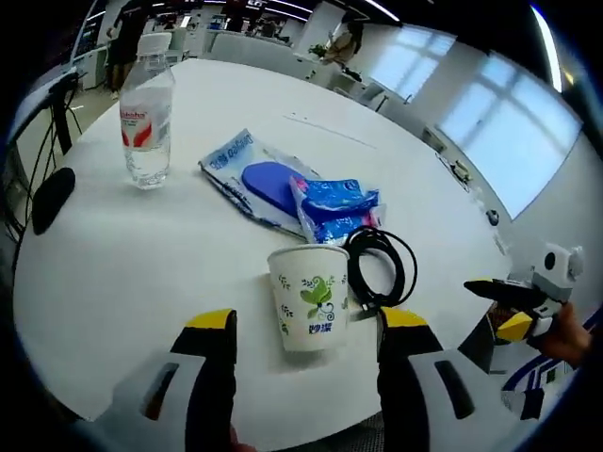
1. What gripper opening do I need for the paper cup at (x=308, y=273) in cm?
A gripper closing on the paper cup at (x=308, y=273) needs an opening of about 5.6 cm.
